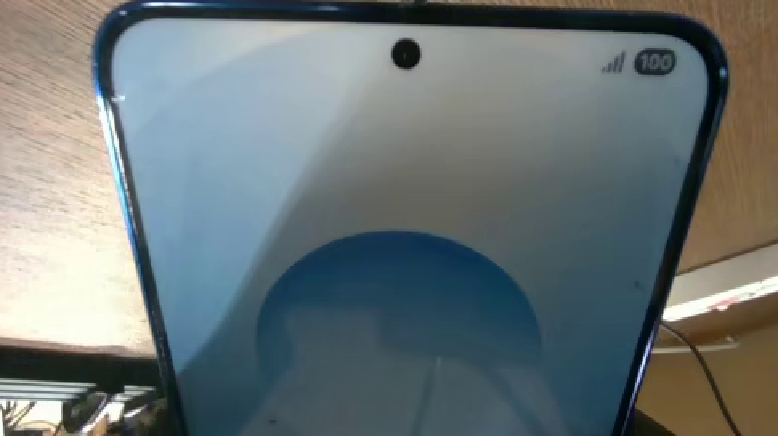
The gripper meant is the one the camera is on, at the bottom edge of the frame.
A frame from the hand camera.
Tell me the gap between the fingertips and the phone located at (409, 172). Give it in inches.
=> 2.1 inches
